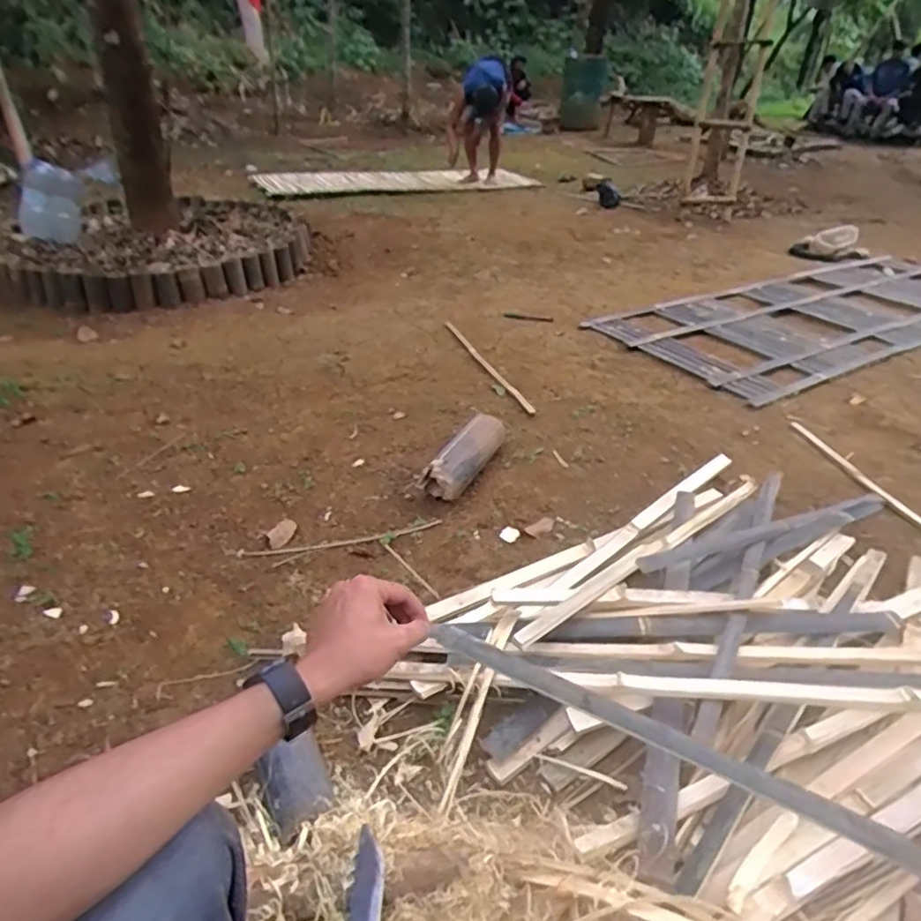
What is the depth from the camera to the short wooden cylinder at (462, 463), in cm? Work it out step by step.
Opposite edges: (497, 418), (431, 496)
True size parallel to the image plane ≈ 26.4 cm
Size in pixels = sqrt((497 - 431)^2 + (496 - 418)^2) = 102 px
Focal length ≈ 630 px
Depth = focal length * true size / size in pixels = 630 * 26.4 / 102 = 163.1 cm
